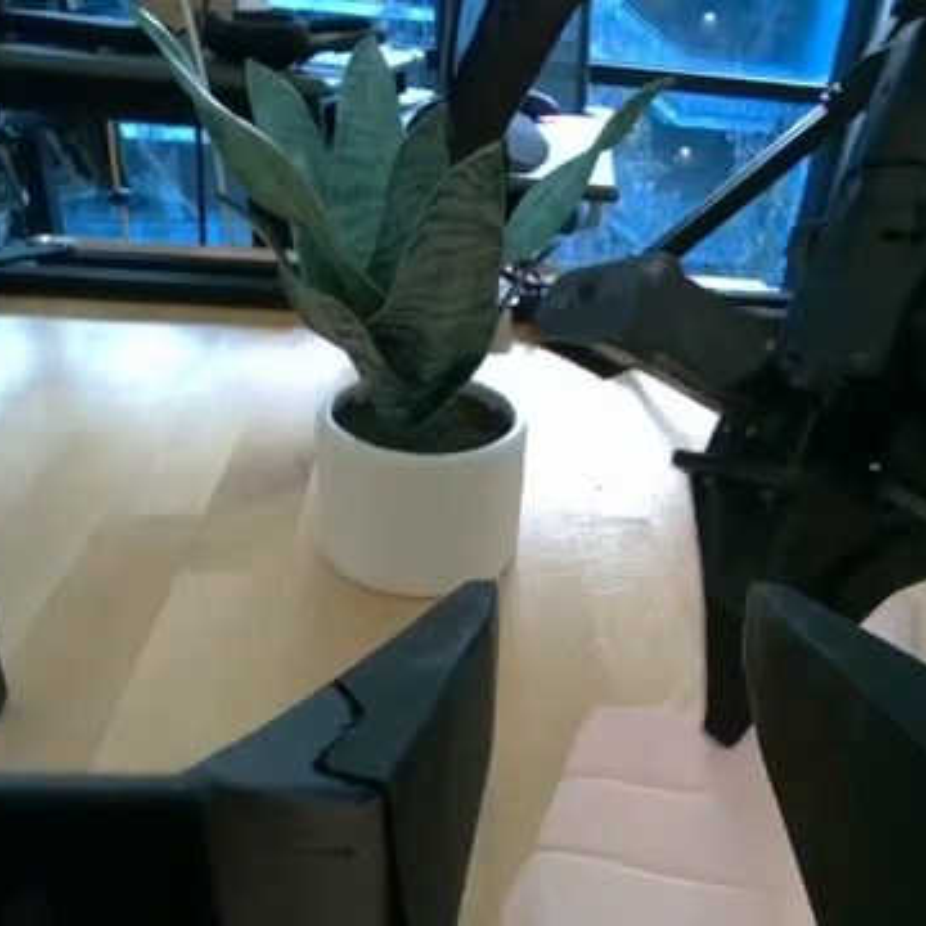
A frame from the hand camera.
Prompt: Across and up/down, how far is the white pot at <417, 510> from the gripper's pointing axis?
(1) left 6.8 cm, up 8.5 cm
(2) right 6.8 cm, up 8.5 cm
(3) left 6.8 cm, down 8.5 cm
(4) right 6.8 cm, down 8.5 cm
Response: (3) left 6.8 cm, down 8.5 cm

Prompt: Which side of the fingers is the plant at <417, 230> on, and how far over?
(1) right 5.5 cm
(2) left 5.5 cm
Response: (2) left 5.5 cm

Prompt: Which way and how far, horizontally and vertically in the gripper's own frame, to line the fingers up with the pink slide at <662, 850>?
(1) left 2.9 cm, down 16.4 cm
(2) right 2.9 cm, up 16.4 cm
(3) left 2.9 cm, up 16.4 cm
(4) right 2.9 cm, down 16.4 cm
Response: (4) right 2.9 cm, down 16.4 cm

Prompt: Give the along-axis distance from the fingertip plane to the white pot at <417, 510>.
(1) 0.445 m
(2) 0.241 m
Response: (2) 0.241 m

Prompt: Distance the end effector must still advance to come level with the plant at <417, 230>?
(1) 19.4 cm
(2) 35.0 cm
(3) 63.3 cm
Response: (1) 19.4 cm

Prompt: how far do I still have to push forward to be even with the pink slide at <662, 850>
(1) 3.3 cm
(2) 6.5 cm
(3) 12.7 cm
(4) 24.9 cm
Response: (3) 12.7 cm

